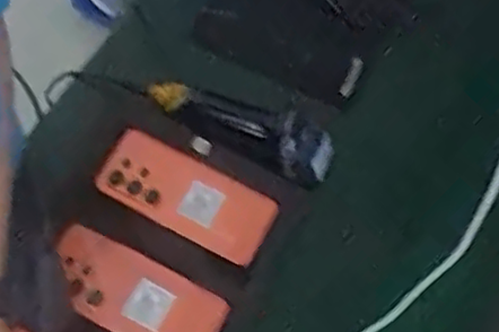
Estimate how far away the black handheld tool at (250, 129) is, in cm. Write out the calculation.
Opposite edges: (150, 84), (328, 172)
Real size parallel to the image plane ≈ 20.0 cm
Size in the image = √((328 − 150)² + (172 − 84)²) = 199 px
Focal length ≈ 720 px
Distance = focal length × real size ÷ size in the image = 720 × 20.0 ÷ 199 = 72.4 cm
